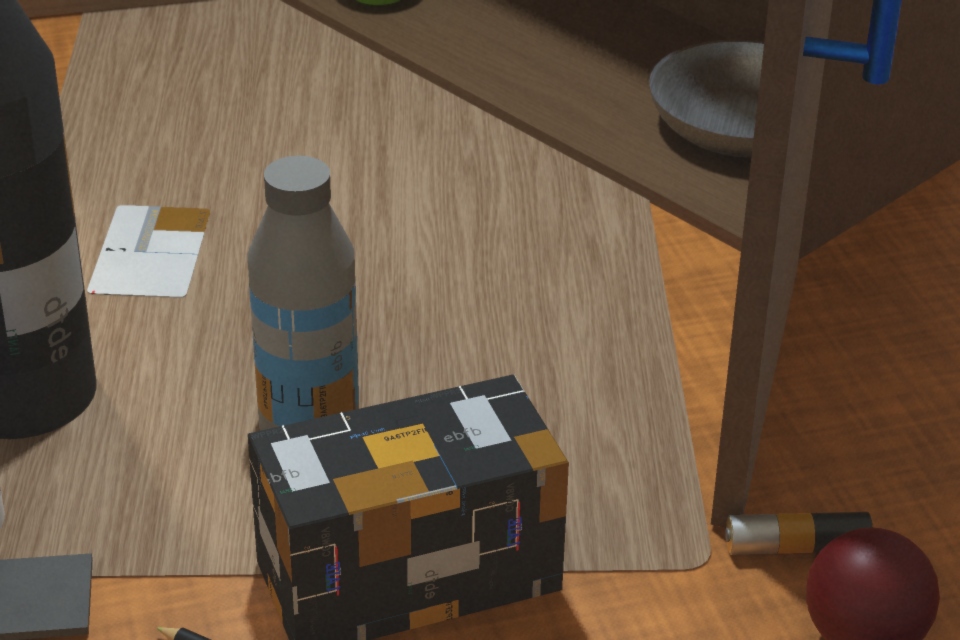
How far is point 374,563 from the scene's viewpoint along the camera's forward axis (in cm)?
84.3

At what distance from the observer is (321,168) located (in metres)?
0.906

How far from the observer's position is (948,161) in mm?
1187

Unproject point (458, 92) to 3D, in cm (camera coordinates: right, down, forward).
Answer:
(-1.3, -14.2, 124.4)

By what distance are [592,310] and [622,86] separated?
228mm

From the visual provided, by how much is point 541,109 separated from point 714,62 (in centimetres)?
11.2

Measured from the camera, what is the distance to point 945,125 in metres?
1.163

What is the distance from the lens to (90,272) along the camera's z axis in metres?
1.089

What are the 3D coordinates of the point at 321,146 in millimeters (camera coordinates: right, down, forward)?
(-95, -104, 1197)

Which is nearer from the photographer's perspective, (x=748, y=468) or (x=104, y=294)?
(x=748, y=468)

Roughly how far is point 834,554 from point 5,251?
0.396m

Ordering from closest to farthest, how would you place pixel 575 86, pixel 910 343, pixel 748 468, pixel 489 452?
pixel 489 452, pixel 748 468, pixel 910 343, pixel 575 86

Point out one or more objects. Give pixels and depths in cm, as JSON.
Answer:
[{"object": "ball", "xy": [872, 588], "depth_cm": 83.2}, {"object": "battery", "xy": [789, 531], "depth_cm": 90.8}]

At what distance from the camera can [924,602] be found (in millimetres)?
837

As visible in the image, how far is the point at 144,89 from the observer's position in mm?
1248

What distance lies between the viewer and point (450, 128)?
121.6 centimetres

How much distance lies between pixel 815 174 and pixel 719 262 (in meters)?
0.073

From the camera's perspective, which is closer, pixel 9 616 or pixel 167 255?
pixel 9 616
